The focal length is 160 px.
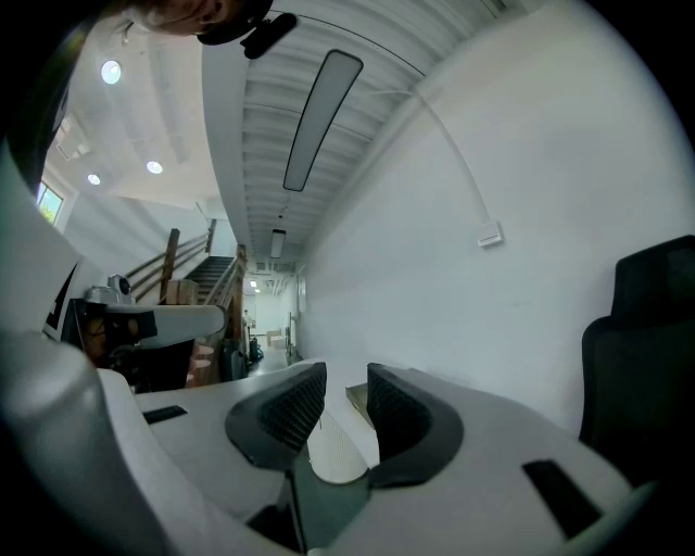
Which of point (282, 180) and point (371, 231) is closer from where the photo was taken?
point (371, 231)

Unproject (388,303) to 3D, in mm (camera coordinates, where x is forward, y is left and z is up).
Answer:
(1066, -261, -167)

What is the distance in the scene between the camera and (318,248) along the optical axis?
2.658 m

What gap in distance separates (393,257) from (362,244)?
0.447m

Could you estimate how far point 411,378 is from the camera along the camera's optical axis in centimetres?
7.9

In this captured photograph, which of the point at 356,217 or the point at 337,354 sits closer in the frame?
the point at 356,217

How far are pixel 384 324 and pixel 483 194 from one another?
0.922 meters

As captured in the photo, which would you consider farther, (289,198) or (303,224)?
(303,224)

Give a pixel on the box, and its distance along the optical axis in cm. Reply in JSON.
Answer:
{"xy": [357, 396], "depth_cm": 56.3}

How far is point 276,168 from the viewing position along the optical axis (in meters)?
1.551

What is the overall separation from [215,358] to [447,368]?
7.395 ft

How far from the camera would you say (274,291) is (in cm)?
464.1

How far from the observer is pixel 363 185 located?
144.3 centimetres

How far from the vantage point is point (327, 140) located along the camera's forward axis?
1.300 metres

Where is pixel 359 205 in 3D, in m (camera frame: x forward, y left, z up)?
(1.486, -0.104, 0.699)

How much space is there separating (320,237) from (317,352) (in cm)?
184.5

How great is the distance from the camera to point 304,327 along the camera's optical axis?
3.224 metres

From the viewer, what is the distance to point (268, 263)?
14.902 ft
